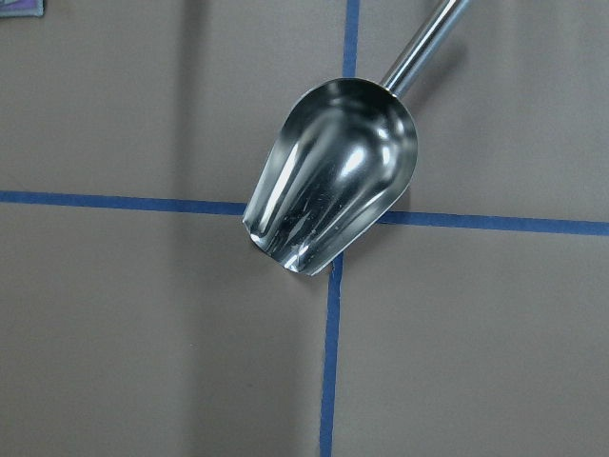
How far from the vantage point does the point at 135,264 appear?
1.178 feet

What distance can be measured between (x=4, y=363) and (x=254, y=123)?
0.29 meters

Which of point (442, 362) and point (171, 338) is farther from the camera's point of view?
point (171, 338)

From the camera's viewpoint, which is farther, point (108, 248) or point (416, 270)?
point (108, 248)

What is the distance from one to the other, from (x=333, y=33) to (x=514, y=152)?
16.7 centimetres

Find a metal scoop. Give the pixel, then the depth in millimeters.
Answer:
[334,191], 321 millimeters

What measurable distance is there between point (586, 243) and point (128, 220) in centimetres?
35.5

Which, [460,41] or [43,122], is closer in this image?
[460,41]

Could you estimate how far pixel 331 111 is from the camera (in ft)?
1.03

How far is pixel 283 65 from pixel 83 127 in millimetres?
174

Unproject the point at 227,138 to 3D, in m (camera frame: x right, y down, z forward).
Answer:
(-0.063, -0.071, 0.354)

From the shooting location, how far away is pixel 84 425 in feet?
1.18

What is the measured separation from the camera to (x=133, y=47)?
0.36m

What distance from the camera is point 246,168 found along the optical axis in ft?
1.15

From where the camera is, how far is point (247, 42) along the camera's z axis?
0.35 m

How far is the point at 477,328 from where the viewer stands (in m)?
0.33

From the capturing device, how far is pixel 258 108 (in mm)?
352

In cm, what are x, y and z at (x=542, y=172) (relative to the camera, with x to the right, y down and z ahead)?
(17.7, -4.1, 32.8)
